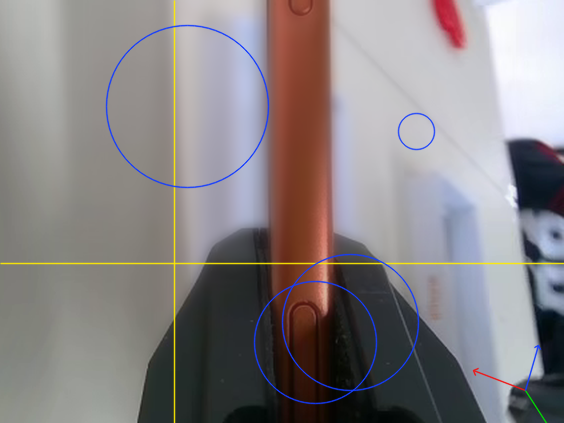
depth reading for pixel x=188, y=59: 207 mm.
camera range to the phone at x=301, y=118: 75 mm.
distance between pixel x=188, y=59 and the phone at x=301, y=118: 146 mm.
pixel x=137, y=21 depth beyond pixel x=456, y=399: 123 mm.
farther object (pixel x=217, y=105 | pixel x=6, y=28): Pixel x=217, y=105.
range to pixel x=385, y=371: 62 mm.
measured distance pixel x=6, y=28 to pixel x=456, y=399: 145 mm.
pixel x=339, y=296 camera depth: 76 mm.
